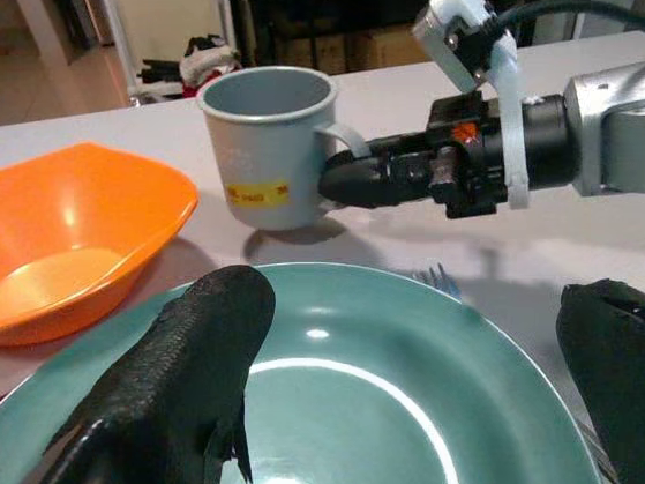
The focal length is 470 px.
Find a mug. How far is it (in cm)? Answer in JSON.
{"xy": [265, 141], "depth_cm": 25.9}
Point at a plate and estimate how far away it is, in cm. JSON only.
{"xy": [381, 419], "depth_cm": 20.0}
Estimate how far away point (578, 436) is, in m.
0.165
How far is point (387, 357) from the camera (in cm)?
21.7
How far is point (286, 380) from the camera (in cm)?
21.6
